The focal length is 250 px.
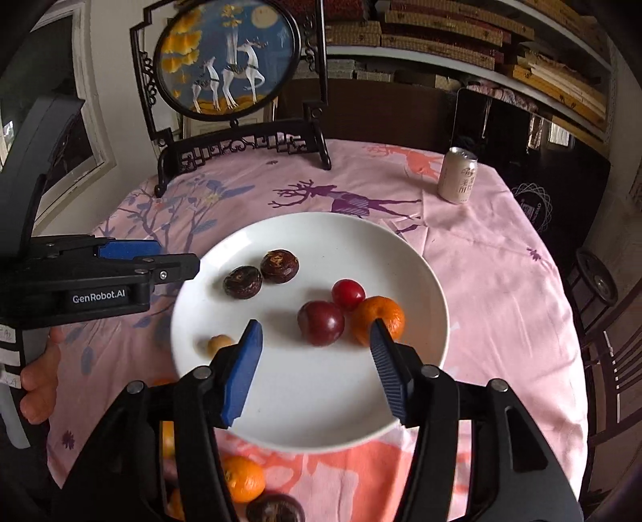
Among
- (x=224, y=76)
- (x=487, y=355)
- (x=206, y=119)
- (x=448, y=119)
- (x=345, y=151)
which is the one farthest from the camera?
(x=448, y=119)

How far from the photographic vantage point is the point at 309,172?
0.46m

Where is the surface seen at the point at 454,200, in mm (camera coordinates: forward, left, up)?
(377, -239, 107)

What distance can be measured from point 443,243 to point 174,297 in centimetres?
34.7

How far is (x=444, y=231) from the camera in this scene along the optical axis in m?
0.30

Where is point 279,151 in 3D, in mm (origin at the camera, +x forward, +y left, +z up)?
(508, 84, 245)

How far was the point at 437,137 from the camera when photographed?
2.970ft

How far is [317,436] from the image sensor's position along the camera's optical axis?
142 millimetres

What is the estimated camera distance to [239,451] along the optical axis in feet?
0.48

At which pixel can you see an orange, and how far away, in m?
(389, 310), 0.193 m

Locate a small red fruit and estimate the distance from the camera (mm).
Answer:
[348,294], 219 mm

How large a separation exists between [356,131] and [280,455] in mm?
1178

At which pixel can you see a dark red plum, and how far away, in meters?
[321,323], 0.192 meters

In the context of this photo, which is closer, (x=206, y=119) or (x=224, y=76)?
(x=224, y=76)

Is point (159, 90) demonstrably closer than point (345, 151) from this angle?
Yes

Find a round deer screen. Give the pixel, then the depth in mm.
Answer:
(229, 60), 342 mm

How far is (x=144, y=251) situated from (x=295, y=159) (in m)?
0.41

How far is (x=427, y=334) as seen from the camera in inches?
7.58

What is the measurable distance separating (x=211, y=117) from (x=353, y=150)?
33.5cm

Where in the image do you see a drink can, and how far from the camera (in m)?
(458,175), 0.344 m

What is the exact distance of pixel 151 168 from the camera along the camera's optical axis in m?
1.16

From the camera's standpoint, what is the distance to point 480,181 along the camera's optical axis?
1.447 feet

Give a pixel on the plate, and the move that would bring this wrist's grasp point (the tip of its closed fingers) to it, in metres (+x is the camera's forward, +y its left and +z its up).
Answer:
[321, 418], offset (0.033, -0.002, -0.083)
